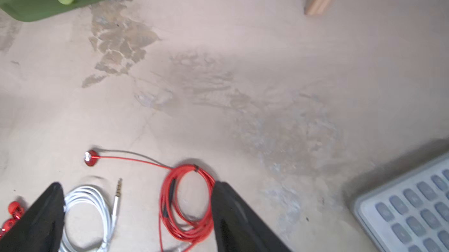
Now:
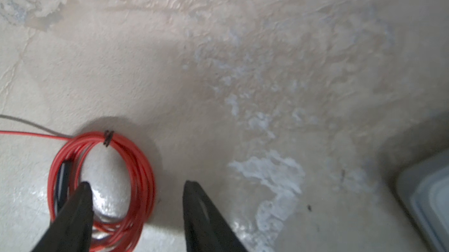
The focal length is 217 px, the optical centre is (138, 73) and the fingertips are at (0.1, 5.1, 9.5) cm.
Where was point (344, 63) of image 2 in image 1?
[315, 141]
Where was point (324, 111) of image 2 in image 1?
[308, 165]
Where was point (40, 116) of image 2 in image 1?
[155, 155]
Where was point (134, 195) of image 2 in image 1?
[209, 203]
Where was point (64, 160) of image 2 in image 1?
[170, 179]
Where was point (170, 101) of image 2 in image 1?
[227, 152]
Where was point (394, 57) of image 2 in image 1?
[340, 141]
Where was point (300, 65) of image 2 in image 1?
[293, 140]
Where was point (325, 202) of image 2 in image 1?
[315, 216]
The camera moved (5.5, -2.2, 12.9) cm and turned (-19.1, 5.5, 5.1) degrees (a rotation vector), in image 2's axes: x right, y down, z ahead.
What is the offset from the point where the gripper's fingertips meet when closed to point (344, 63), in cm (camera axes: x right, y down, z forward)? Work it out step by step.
Match in image 1: (315, 141)
Lens distortion: small
With the camera's turn undone = (315, 141) rotated by (19.1, -5.5, -5.1) degrees = (279, 51)
Disparity in x = 279 - 344 = -65 px
Pixels from centre = 279 - 138 = 141 px
Depth = (focal length * move right - pixels from centre * move ahead) / disparity = (217 * 5.5 - 141 * 12.9) / (-65) = (1193.5 - 1818.9) / (-65) = -625.4 / (-65) = 9.6 cm
Right of the camera = (x - centre x) * depth / focal length = (344 - 138) * 9.6 / 217 = 9.1 cm
Down from the camera = (y - centre y) * depth / focal length = (63 - 73) * 9.6 / 217 = -0.4 cm
Offset = (right, down, depth) - fingertips = (9.1, -0.4, 9.6) - (0.1, 5.1, 9.5) = (9.0, -5.5, 0.1) cm
Between the fingers? no
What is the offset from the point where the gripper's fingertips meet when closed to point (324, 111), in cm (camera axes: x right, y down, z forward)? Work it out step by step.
Match in image 1: (308, 165)
Lens distortion: small
With the camera's turn undone = (308, 165) rotated by (19.1, -5.5, -5.1) degrees = (271, 72)
Disparity in x = 271 - 324 = -53 px
Pixels from centre = 271 - 138 = 133 px
Depth = (focal length * move right - pixels from centre * move ahead) / disparity = (217 * 5.5 - 133 * 12.9) / (-53) = (1193.5 - 1715.7) / (-53) = -522.2 / (-53) = 9.9 cm
Right of the camera = (x - centre x) * depth / focal length = (324 - 138) * 9.9 / 217 = 8.5 cm
Down from the camera = (y - centre y) * depth / focal length = (111 - 73) * 9.9 / 217 = 1.7 cm
Offset = (right, down, depth) - fingertips = (8.5, 1.7, 9.9) - (0.1, 5.1, 9.5) = (8.4, -3.4, 0.4) cm
Between the fingers? no
